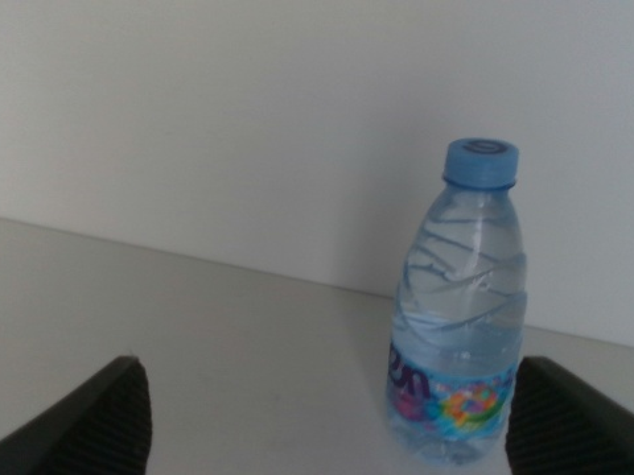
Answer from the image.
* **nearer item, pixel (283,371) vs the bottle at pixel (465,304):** the bottle at pixel (465,304)
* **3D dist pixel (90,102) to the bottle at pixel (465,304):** 356 millimetres
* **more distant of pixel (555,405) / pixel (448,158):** pixel (448,158)
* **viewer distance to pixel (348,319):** 445 millimetres
